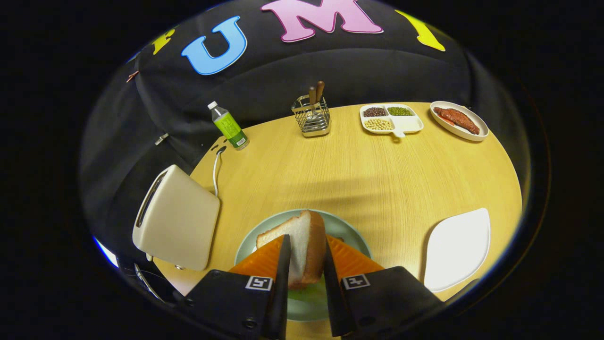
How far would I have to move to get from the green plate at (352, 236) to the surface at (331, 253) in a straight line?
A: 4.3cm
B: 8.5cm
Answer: B
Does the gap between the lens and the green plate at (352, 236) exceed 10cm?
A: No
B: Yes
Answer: B
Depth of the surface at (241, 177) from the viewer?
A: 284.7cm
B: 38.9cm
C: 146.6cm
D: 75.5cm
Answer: B
